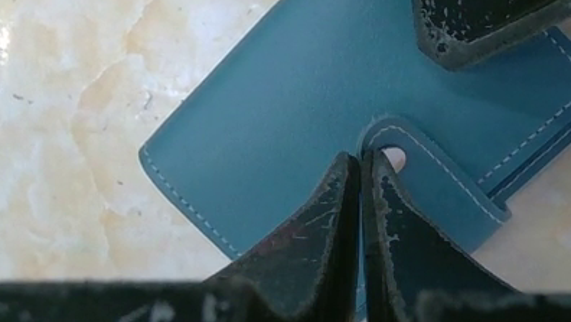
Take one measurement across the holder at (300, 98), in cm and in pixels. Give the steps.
True size ~ 8.1 cm
Edges: (262, 19), (491, 235)
Apparent size = sqrt((491 - 262)**2 + (235 - 19)**2) = 315 px
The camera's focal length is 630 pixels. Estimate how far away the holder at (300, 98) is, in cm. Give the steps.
Depth = focal length * true size / apparent size = 630 * 8.1 / 315 = 16.2 cm
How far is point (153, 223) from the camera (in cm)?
18.9
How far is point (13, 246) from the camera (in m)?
0.197
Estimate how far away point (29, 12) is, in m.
0.183
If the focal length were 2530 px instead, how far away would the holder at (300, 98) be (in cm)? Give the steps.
Depth = focal length * true size / apparent size = 2530 * 8.1 / 315 = 65.1 cm
